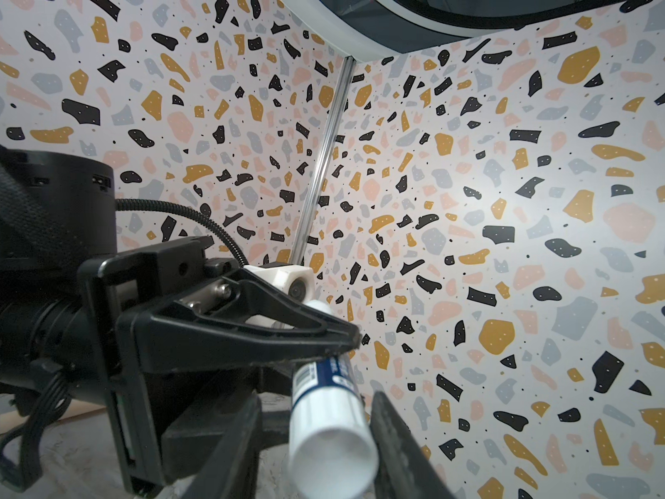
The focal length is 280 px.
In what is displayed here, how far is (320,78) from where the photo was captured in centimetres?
89.3

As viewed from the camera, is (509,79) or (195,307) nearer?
(195,307)

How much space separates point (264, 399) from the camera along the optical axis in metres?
0.295

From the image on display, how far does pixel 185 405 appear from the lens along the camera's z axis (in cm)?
11.9

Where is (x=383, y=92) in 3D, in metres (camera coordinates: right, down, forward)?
(0.151, -0.438, 0.844)

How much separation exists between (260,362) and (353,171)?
80.8cm

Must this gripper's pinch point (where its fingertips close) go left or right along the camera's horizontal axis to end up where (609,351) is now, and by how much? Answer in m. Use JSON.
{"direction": "right", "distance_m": 0.437}

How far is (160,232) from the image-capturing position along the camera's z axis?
643mm

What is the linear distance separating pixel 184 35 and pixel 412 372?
2.895 ft

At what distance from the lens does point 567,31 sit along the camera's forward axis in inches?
23.25

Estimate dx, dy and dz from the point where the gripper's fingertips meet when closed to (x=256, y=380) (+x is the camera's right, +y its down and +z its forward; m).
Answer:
(-0.034, 0.015, 0.052)

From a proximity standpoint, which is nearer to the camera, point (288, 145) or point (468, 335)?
point (468, 335)

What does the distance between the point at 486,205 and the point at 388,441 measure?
2.109 feet

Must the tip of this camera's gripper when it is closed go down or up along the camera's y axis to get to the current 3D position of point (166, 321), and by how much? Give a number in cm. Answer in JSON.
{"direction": "up", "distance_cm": 2.5}

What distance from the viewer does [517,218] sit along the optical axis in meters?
0.579

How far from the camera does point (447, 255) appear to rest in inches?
25.54

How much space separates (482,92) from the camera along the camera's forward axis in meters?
0.670

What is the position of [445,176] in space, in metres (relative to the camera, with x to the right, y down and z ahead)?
(0.268, -0.165, 0.687)

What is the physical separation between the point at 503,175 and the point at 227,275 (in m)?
0.641

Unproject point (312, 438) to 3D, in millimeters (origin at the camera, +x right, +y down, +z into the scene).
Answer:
(-6, 48, 76)

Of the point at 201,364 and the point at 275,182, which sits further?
the point at 275,182

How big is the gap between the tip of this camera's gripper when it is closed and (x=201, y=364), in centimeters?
4.3

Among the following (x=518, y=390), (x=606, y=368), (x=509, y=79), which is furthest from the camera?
(x=509, y=79)

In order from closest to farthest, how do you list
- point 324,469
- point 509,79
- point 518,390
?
1. point 324,469
2. point 518,390
3. point 509,79

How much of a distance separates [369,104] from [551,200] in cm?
54.8

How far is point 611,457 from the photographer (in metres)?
0.443

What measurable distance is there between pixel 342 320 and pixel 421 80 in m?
0.832
